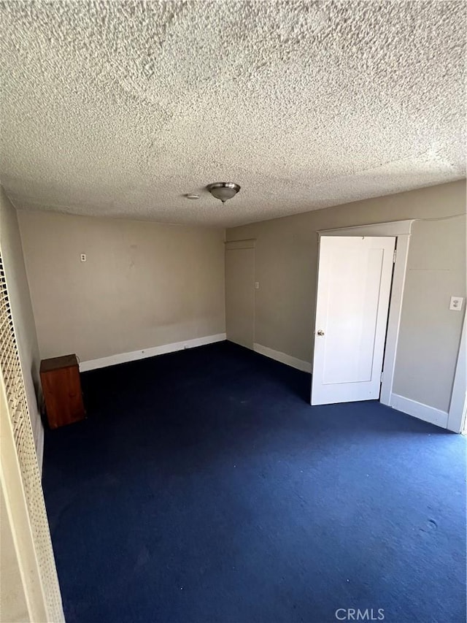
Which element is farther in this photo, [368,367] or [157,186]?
[368,367]

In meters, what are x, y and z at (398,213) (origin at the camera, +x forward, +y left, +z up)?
(2.75, -1.72, 1.02)

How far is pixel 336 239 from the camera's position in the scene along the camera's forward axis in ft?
9.16

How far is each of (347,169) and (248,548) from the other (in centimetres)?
263

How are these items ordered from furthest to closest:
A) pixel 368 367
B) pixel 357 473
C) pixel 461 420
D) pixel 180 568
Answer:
pixel 368 367 → pixel 461 420 → pixel 357 473 → pixel 180 568

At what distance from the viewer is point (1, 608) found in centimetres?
55

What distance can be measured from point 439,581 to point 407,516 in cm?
37

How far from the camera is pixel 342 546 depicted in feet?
5.15

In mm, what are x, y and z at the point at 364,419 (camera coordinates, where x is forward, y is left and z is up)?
(2801, -1393, -1149)

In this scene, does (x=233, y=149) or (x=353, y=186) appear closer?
(x=233, y=149)

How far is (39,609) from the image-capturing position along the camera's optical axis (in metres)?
0.64

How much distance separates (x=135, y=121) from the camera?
4.18ft

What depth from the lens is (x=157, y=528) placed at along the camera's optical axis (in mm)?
1687

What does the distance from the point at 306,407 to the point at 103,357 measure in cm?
315

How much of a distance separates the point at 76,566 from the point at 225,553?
2.74 feet

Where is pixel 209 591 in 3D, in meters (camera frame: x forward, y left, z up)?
(1.36, 0.13, -1.45)

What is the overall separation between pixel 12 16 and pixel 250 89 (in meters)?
0.75

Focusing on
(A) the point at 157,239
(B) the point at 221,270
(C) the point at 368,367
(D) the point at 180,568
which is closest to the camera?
(D) the point at 180,568

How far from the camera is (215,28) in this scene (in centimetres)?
77

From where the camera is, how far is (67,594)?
1347 mm

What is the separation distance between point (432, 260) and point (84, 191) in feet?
11.2

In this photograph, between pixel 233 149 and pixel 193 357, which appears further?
pixel 193 357

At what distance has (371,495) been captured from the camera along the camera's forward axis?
75.1 inches
